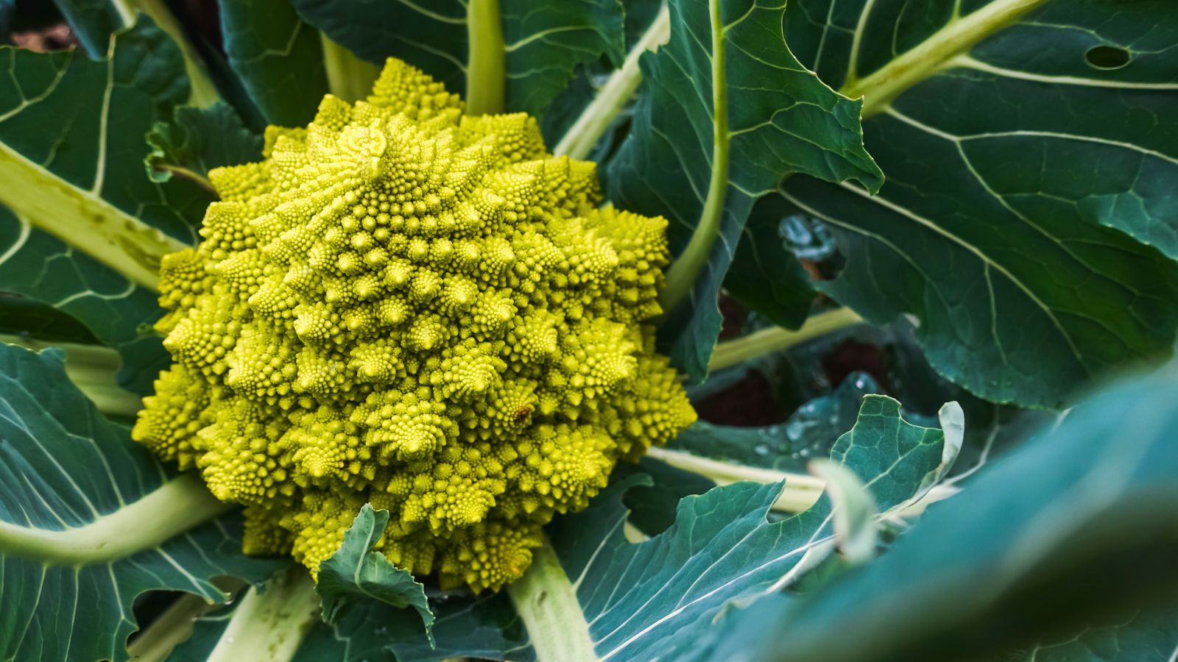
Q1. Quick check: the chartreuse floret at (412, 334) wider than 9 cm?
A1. Yes

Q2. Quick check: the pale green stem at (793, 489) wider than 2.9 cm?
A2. No

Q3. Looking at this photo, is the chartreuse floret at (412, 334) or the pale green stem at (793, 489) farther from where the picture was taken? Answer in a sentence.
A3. Looking at the chartreuse floret at (412, 334) and the pale green stem at (793, 489), the one further back is the pale green stem.

